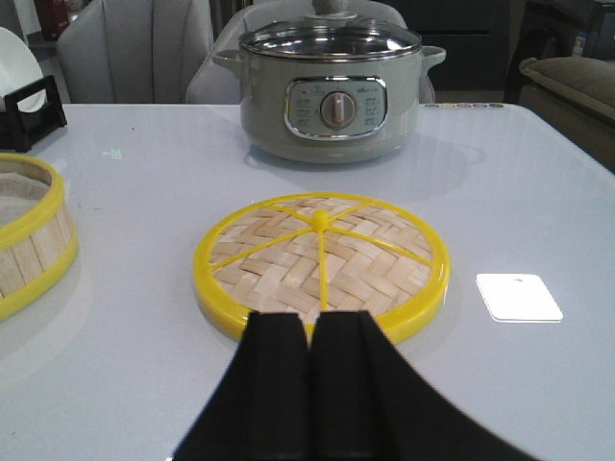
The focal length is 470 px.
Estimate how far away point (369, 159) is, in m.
0.65
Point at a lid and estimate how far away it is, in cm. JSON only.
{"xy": [306, 254], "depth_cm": 38.2}
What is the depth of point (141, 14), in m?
1.47
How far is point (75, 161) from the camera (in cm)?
64.2
